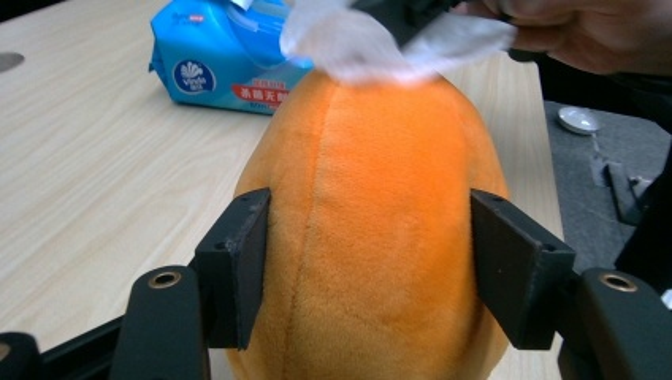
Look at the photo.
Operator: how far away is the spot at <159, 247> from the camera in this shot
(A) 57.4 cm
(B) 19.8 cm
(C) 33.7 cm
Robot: (B) 19.8 cm
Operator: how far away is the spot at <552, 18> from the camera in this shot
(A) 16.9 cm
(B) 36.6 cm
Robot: (A) 16.9 cm
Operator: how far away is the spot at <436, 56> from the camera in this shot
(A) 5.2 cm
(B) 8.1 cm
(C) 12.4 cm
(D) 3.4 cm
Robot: (C) 12.4 cm
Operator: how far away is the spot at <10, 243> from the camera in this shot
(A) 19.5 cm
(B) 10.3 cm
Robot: (A) 19.5 cm
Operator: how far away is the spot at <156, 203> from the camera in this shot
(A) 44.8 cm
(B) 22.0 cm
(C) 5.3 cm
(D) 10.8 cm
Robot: (B) 22.0 cm
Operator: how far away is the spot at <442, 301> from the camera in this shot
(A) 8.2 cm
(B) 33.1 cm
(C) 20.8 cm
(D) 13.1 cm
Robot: (A) 8.2 cm
